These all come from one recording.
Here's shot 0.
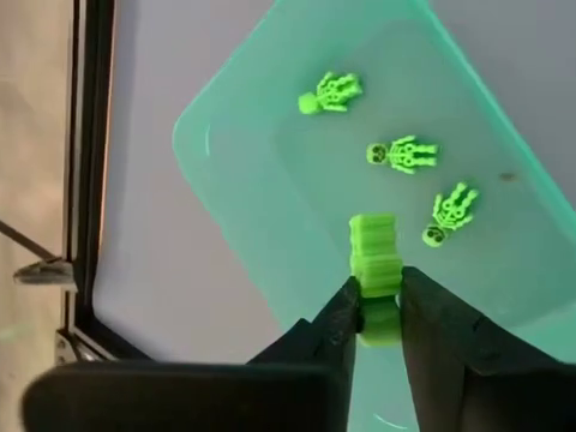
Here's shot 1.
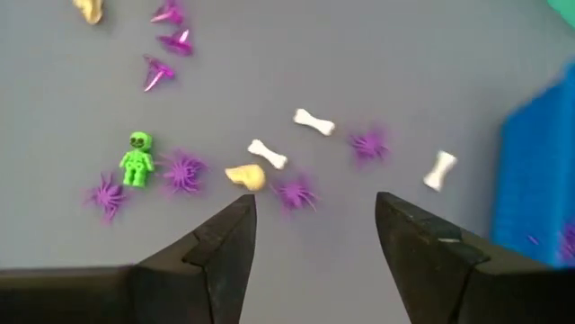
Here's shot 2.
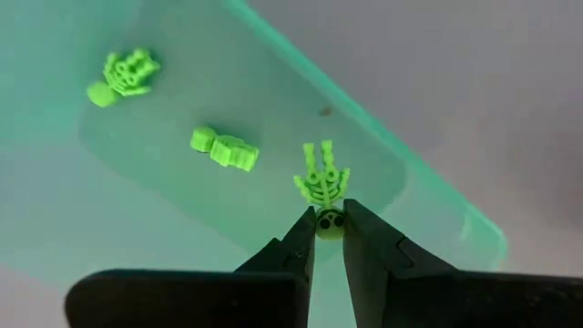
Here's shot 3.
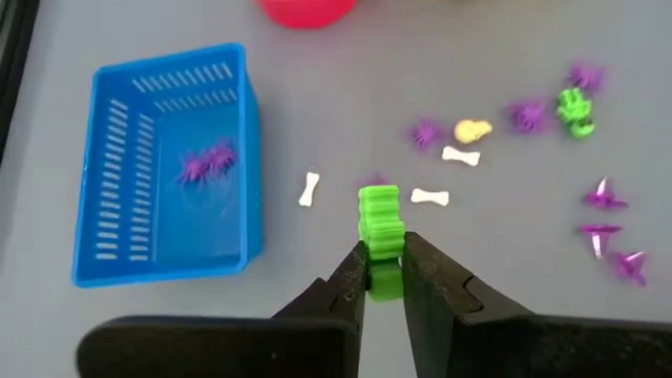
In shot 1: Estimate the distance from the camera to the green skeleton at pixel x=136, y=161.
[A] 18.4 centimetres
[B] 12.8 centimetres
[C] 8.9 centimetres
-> A
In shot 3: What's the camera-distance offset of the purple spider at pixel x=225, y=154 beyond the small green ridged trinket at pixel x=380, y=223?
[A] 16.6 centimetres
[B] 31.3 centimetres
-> A
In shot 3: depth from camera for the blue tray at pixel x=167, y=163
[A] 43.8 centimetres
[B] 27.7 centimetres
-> B
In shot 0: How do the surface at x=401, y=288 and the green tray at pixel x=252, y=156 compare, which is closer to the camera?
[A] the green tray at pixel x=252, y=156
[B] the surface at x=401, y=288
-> B
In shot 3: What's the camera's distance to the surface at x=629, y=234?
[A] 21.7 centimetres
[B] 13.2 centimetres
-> A
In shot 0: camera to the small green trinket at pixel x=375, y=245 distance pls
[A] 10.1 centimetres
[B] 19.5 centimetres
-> A
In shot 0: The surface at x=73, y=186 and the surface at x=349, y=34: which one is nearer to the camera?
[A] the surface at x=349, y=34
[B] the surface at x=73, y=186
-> A
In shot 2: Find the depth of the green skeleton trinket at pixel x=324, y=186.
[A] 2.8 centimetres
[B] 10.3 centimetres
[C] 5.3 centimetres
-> B
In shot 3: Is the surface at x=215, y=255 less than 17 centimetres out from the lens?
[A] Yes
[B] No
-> B
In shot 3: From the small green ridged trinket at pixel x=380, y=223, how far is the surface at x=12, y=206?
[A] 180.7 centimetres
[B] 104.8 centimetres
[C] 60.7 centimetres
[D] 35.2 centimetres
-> D
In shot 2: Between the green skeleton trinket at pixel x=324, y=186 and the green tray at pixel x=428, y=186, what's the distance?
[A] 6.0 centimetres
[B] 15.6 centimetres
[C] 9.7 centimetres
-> C
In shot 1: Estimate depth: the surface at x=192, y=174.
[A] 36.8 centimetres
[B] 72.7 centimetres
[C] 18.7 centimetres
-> C
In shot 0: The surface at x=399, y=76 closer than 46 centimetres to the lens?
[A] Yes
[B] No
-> A
